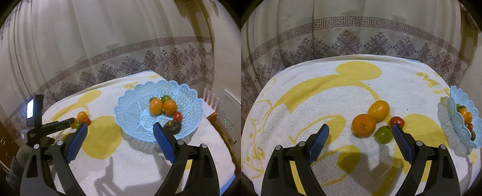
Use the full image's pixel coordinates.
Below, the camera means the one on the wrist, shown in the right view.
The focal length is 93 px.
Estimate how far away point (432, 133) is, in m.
0.145
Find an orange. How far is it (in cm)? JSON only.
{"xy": [363, 125], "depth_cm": 13.2}
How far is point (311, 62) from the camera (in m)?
0.319
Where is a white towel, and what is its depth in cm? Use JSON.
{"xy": [346, 98], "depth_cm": 20.8}
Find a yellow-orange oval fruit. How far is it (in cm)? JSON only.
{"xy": [378, 110], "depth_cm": 15.8}
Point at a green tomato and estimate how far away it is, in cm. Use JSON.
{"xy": [383, 134], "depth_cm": 13.3}
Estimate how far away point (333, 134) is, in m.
0.150
